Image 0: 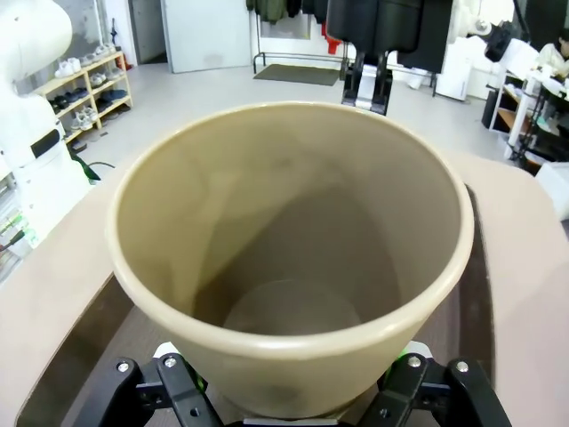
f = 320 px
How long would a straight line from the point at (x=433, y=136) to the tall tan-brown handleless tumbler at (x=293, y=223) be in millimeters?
2576
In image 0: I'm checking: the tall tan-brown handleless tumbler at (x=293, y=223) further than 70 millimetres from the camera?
yes
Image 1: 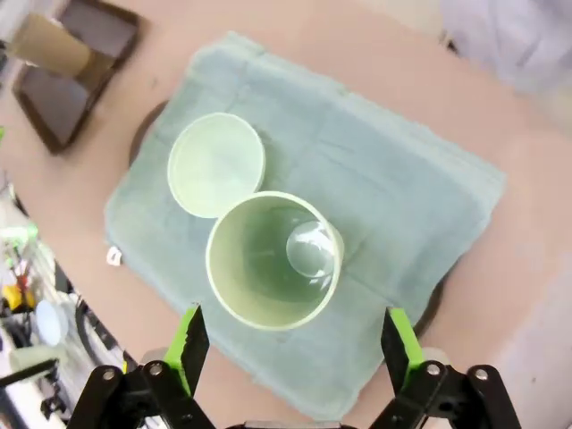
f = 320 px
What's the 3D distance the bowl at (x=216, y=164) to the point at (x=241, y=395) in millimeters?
291
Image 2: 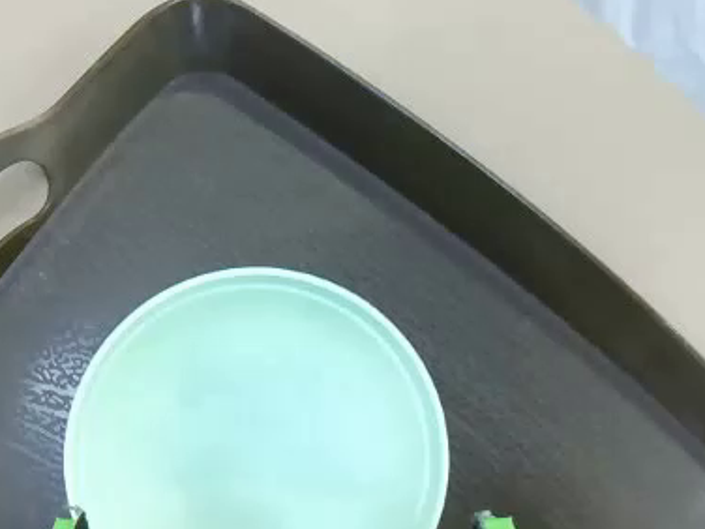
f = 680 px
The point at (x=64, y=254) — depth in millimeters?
238
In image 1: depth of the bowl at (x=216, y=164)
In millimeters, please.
356
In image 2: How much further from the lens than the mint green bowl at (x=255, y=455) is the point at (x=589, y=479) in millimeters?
63
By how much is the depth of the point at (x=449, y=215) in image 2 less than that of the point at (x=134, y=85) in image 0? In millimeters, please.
3158
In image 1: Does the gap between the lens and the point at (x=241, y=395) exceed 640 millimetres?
no
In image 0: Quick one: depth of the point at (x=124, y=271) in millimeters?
66
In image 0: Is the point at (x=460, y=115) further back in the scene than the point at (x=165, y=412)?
yes
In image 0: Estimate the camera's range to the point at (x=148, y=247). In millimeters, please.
93
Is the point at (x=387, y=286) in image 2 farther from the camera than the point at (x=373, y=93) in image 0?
yes
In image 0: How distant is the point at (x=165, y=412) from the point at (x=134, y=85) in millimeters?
4141
